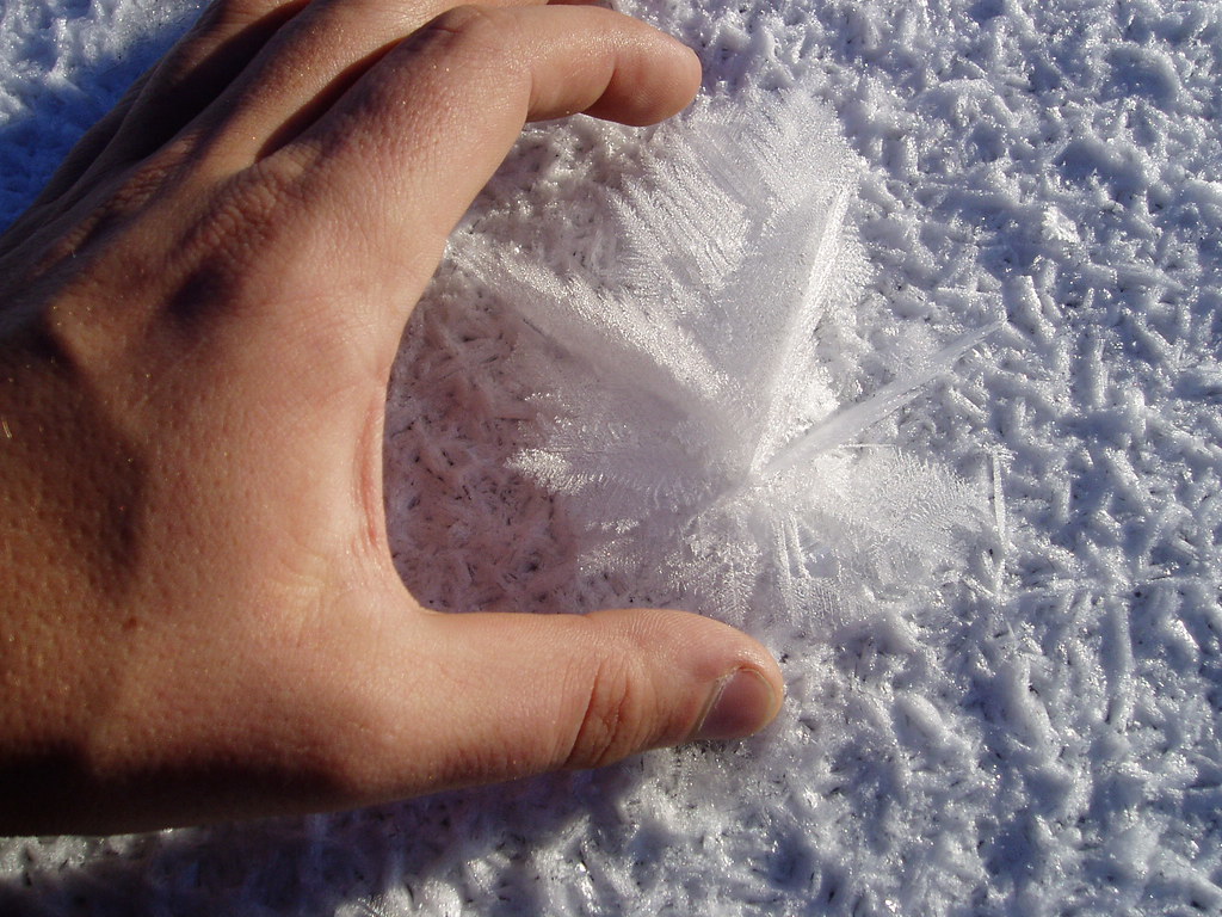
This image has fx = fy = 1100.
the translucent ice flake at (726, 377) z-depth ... 16.1 cm
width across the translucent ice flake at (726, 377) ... 7.3 cm
